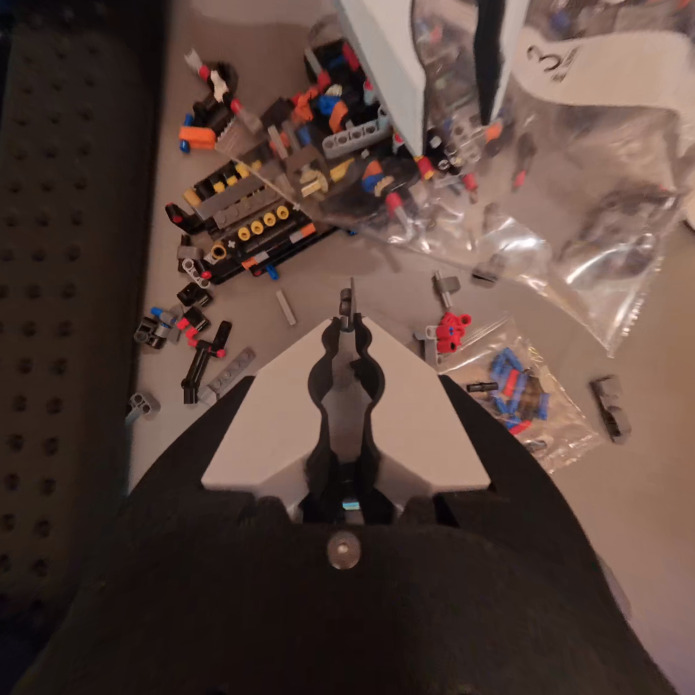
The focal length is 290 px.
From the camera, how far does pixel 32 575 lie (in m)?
0.16

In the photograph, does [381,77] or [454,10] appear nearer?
[381,77]

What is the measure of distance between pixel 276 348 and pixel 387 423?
12.0 centimetres

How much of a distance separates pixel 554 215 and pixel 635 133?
4.5 cm

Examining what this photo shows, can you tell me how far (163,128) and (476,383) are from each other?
265 millimetres

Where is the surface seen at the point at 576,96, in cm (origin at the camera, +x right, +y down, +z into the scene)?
(12.0, -13.2, 15.3)

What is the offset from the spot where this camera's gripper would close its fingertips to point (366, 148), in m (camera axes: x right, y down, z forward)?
(0.010, -0.099, 0.015)

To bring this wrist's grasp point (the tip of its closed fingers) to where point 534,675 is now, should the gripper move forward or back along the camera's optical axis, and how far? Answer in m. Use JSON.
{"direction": "back", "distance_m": 0.115}

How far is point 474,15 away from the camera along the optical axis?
0.17m

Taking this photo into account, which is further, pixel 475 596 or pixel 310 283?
pixel 310 283

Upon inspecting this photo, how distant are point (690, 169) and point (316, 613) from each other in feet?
0.76

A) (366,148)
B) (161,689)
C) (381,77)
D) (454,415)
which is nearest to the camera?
(161,689)

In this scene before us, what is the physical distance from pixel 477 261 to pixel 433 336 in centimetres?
4.5

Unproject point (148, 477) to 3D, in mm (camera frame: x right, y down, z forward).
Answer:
(-44, 29, 64)

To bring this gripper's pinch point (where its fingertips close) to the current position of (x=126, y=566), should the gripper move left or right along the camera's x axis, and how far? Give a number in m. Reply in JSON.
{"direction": "left", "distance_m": 0.039}

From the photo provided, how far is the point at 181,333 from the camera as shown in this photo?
18.6 cm

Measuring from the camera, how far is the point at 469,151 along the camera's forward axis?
0.16 meters

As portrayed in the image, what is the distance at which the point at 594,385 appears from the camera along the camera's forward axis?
0.17 metres

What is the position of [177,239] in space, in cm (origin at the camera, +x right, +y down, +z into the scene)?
(-11.1, -7.1, 19.1)

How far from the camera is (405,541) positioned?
50mm

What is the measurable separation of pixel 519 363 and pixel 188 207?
0.757 ft

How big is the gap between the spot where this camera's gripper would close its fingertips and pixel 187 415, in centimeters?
11.9

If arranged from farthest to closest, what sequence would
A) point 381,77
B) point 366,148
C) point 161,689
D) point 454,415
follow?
point 366,148 → point 381,77 → point 454,415 → point 161,689

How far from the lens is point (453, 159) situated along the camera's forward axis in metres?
0.16

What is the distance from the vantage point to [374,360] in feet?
0.33

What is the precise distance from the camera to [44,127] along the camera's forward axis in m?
0.18

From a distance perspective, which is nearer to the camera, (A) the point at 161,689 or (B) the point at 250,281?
(A) the point at 161,689
